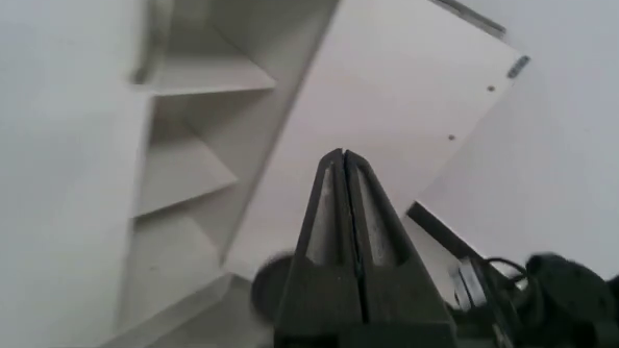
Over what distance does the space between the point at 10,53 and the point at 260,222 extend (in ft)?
1.043

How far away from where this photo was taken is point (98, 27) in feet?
0.564

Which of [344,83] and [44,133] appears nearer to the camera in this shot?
[44,133]

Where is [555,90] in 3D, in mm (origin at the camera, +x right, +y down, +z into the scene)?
(657, -224, 885)

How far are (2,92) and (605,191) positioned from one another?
3.783ft

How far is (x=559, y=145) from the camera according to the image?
908 mm

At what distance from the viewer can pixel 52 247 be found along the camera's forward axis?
0.704 feet

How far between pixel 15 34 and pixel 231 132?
0.272 metres

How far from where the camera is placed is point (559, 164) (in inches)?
35.91

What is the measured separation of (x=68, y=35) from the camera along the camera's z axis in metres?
0.162

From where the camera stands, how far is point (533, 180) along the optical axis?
0.950 m

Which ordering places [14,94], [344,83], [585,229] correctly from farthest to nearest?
[585,229] > [344,83] > [14,94]

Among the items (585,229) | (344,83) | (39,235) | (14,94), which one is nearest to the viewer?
(14,94)

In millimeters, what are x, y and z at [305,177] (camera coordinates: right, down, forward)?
(-5, 4, 400)

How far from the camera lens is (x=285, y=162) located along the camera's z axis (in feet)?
1.287

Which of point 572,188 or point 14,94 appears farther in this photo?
point 572,188

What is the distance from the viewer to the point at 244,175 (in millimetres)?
421

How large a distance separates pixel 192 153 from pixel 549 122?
0.946m

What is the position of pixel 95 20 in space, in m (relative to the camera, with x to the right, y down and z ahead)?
(-0.107, -0.077, 0.169)

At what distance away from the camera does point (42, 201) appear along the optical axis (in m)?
0.192

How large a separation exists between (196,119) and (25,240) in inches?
10.55

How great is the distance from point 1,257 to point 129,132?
0.319 ft
